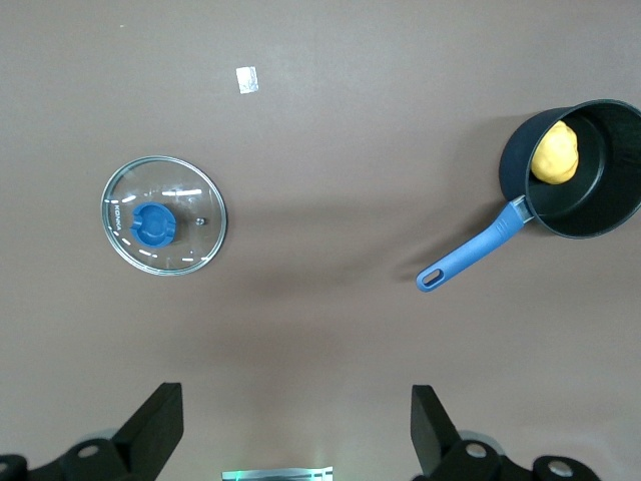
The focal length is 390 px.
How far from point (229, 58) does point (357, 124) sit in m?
0.182

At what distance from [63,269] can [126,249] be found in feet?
0.326

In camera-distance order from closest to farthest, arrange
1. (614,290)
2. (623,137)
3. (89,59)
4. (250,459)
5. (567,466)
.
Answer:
(567,466), (89,59), (623,137), (614,290), (250,459)

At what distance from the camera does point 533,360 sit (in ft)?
2.094

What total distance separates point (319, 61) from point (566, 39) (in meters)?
0.322

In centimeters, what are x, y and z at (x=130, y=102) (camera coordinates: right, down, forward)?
(-24.8, -18.3, 49.6)

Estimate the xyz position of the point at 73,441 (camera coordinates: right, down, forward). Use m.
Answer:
(-0.416, 0.327, 0.640)

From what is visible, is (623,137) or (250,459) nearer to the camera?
(623,137)

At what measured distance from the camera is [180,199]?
53.2 cm

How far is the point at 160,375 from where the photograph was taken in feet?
2.010

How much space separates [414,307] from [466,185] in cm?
19.7

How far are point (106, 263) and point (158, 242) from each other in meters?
0.110

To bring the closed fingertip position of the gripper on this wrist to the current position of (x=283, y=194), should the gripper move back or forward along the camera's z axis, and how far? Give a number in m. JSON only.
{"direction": "forward", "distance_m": 0.376}

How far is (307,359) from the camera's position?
2.025 ft

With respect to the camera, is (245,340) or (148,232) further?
(245,340)

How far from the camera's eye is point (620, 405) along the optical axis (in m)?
0.675

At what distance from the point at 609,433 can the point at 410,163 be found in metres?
0.619

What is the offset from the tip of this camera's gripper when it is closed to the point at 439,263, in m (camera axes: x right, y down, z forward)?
(0.154, -0.040, 0.320)

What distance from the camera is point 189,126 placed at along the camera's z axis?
508 mm

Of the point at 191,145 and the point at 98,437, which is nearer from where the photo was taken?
the point at 191,145

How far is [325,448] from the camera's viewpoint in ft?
2.196

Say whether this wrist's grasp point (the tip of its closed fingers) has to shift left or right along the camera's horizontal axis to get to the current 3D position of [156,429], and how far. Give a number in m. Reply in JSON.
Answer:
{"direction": "left", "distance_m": 0.044}

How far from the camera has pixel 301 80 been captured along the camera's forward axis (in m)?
0.498

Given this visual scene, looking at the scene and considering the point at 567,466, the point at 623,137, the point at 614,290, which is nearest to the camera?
the point at 567,466

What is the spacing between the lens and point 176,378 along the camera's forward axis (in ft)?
2.021

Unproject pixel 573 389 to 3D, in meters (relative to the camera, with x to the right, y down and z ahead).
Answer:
(0.429, 0.248, 0.660)

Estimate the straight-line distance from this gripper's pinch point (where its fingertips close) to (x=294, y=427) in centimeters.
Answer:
55.0
